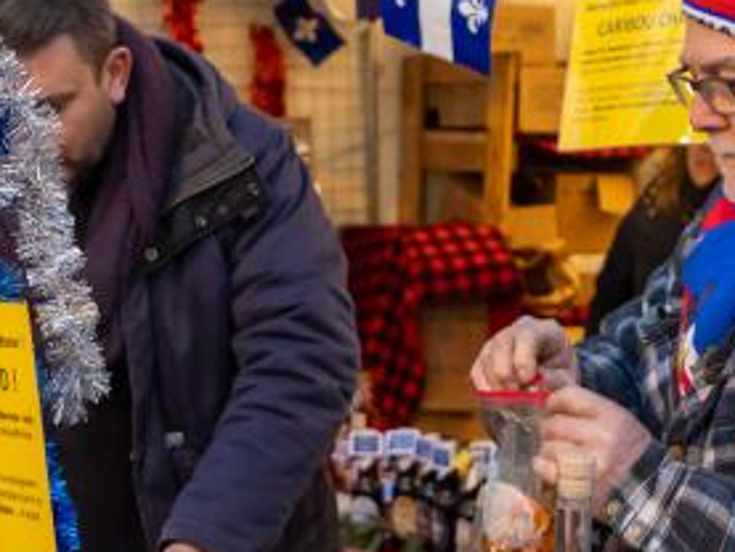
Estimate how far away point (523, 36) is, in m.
6.836
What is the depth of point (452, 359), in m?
6.469
